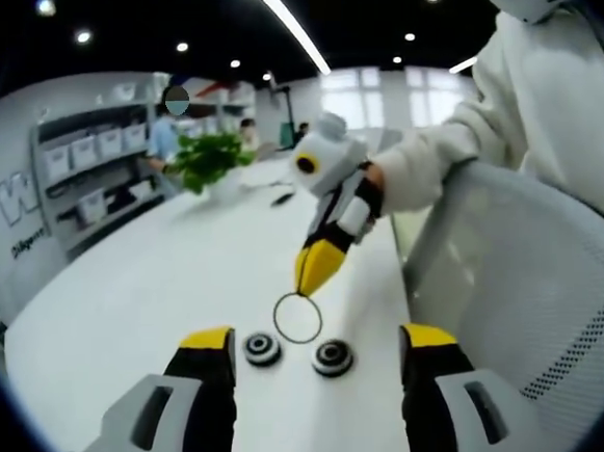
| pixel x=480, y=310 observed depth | 16.6 cm |
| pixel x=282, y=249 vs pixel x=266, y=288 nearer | Pixel x=266, y=288 |
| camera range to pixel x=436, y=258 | 27.6 cm |
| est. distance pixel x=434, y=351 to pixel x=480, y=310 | 16.9 cm |
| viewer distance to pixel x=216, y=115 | 329.5 cm |
